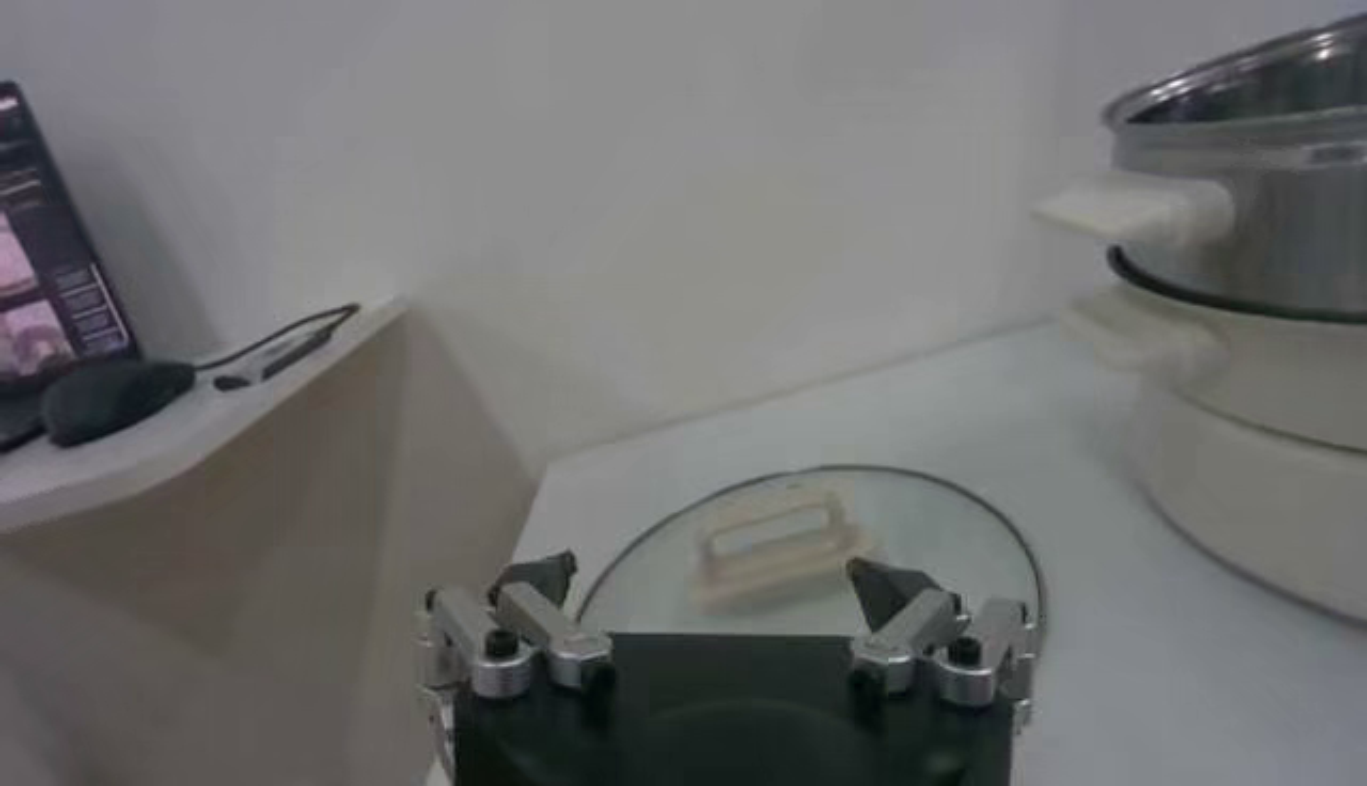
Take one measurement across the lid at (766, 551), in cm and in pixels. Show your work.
True size ≈ 26.8 cm
Endpoints: (624, 551), (1030, 551)
Apparent size = 1030 − 624 = 406 px
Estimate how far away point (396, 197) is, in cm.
61.7
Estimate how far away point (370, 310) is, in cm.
60.3
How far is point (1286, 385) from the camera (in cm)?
27.5
